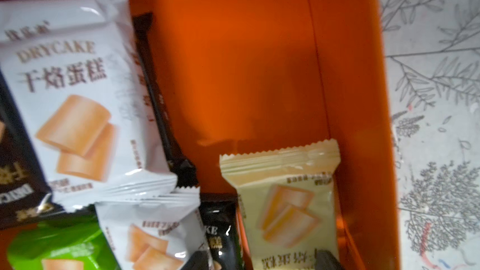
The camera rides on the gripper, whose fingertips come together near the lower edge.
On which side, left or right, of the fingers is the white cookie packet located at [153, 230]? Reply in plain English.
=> Left, I think.
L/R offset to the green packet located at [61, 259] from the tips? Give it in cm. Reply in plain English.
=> Roughly 9.9 centimeters to the left for the green packet located at [61, 259].
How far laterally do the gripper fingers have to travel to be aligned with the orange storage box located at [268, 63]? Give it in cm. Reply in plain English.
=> My estimate is 0.3 centimeters to the right.
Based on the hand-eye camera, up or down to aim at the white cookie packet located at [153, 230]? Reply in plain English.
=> Should be up.
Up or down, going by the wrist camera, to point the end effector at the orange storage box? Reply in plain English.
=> That's a move up.
